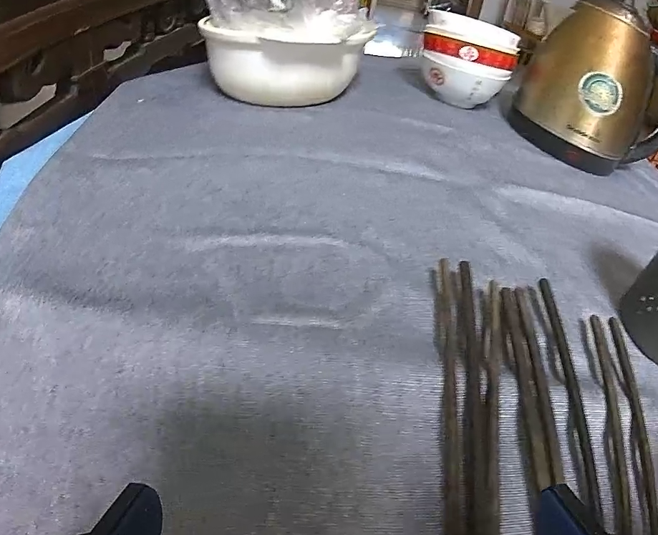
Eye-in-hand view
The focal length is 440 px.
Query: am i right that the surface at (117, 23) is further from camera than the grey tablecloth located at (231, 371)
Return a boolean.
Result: True
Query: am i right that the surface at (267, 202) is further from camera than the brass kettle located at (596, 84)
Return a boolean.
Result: False
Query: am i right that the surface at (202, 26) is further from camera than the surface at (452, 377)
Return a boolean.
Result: True
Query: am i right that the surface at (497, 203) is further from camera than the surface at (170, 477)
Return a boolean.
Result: True
